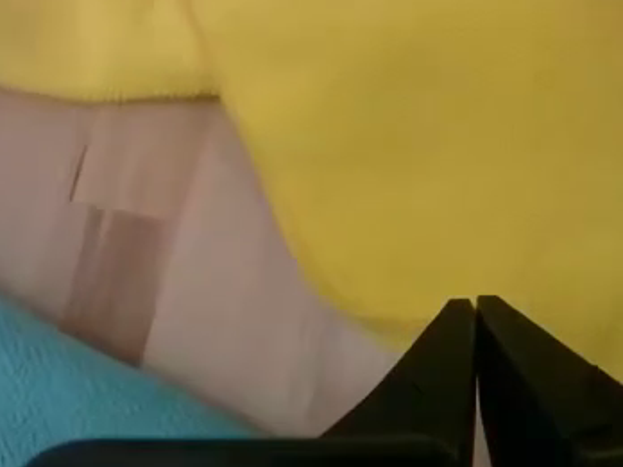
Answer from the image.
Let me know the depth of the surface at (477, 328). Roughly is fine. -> 9 cm
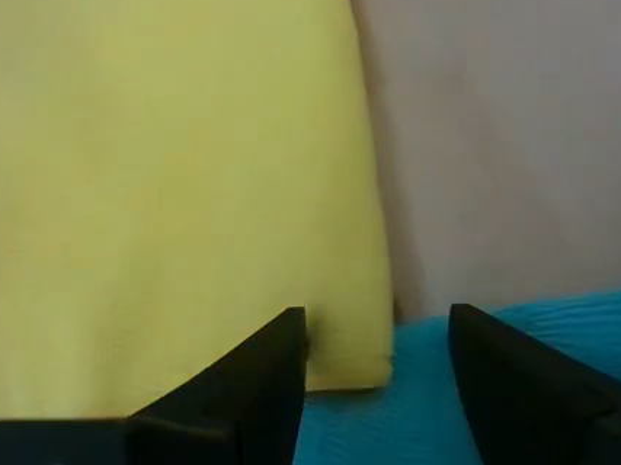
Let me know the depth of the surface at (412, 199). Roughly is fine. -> 13 cm
